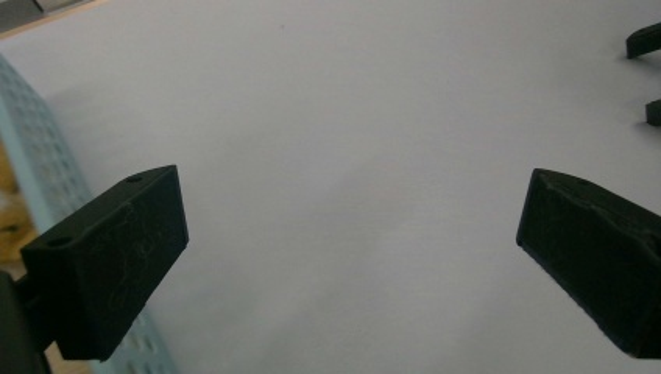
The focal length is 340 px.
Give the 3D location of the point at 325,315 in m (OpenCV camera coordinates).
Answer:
(-0.003, 0.072, 0.189)

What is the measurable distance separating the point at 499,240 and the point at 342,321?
11.3 cm

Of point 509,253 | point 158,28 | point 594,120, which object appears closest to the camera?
point 509,253

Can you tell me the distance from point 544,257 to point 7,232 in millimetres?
257

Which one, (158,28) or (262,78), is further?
(158,28)

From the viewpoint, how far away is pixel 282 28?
0.999 ft

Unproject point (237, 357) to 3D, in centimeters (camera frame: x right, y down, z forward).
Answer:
(-4.9, 9.0, 17.7)

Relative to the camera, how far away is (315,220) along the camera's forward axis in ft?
0.709

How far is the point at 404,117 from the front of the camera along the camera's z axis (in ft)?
0.854

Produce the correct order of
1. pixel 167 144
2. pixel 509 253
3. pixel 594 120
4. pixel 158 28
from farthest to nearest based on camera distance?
pixel 158 28 → pixel 594 120 → pixel 167 144 → pixel 509 253

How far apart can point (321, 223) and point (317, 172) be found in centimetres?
3.8

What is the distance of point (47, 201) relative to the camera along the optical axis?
13.1 centimetres

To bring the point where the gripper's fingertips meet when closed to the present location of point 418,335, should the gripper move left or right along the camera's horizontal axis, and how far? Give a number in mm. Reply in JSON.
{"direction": "right", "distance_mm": 39}

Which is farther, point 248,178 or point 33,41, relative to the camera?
point 33,41

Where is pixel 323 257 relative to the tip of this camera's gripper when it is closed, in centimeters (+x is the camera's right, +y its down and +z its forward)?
(-1.4, 4.1, 9.3)

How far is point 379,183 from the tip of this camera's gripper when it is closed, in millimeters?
122

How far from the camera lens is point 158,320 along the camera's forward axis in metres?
0.184

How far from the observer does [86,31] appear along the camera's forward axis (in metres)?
0.290

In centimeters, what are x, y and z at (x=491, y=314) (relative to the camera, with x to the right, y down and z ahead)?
(9.3, 7.3, 19.4)

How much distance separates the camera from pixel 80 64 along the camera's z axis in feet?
0.887

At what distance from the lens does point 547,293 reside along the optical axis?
201 mm

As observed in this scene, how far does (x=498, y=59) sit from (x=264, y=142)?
0.217 metres

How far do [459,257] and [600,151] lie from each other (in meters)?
0.150

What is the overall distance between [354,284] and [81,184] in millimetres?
179

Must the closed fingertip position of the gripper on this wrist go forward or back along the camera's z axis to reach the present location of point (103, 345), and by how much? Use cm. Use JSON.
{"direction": "back", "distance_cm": 4.9}

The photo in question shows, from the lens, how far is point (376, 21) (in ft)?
1.037

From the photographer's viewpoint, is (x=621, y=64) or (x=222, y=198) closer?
(x=222, y=198)
